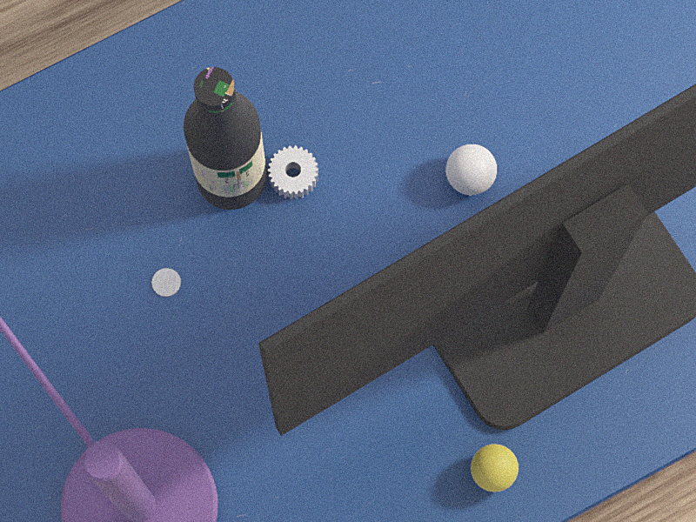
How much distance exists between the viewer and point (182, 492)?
5.180 ft

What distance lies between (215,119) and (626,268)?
0.389 metres

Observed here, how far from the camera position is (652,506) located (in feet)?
7.460

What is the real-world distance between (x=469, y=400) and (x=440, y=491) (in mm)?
78

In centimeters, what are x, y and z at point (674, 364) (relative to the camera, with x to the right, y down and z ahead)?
(27.2, 8.6, 162.0)

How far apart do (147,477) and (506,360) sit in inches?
12.19

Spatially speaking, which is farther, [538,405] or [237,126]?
[538,405]

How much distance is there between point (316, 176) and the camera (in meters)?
1.641

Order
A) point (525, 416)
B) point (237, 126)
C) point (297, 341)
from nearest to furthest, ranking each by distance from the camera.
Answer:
point (297, 341) → point (237, 126) → point (525, 416)

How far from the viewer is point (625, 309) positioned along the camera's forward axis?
162.1 centimetres

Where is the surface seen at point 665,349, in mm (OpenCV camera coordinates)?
(264, 74, 1623)

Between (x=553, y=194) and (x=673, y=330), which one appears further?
(x=673, y=330)

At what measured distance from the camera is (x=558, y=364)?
1609 mm

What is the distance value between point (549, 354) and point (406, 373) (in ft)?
0.391

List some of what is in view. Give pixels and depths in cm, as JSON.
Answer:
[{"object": "bottle", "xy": [224, 142], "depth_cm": 149.7}, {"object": "ball", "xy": [471, 170], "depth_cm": 161.7}]

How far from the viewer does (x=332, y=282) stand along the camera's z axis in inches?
64.42

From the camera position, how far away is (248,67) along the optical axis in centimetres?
168.2

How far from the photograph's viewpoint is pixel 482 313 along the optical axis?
1.526 m
